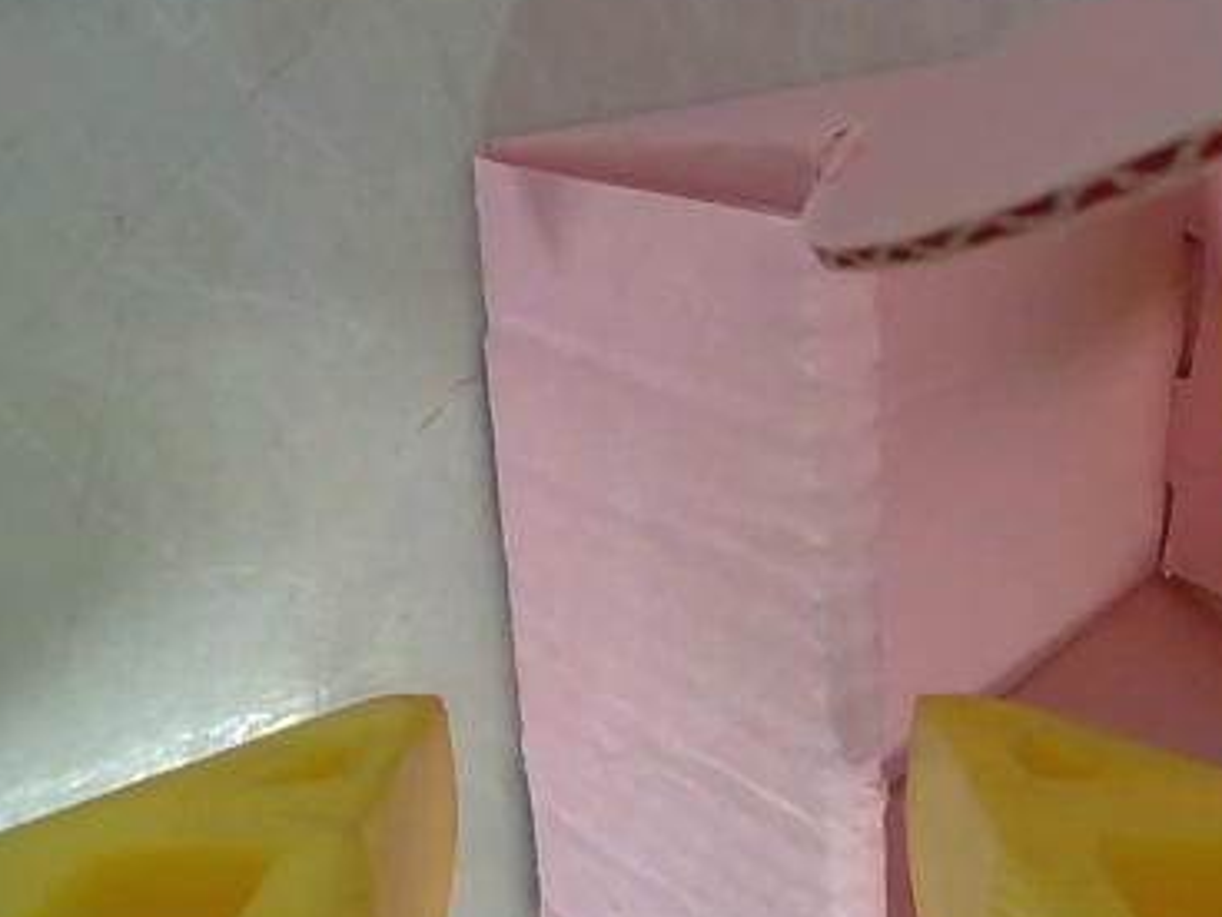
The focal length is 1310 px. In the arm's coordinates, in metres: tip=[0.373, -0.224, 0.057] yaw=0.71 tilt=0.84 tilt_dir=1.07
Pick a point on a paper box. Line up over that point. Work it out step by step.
Paper box: at (838, 460)
Where the gripper would land: (383, 613)
Error right in the image ~ 0.007 m
Error up in the image ~ 0.023 m
Image right, in the arm's axes = (cos(yaw), sin(yaw)) = (cos(0.71), sin(0.71)) = (0.758, 0.652)
Image up, in the arm's axes = (-sin(yaw), cos(yaw)) = (-0.652, 0.758)
Move = error right * image right + error up * image up = 0.007 * (0.758, 0.652) + 0.023 * (-0.652, 0.758) = (-0.010, 0.022) m
Target = tip + move = (0.373, -0.224) + (-0.010, 0.022) = (0.363, -0.202) m
Length of the move = sqrt((-0.010)**2 + 0.022**2) = 0.024 m
Already lined up (within 0.02 m)? 0.024 >= 0.02, so no
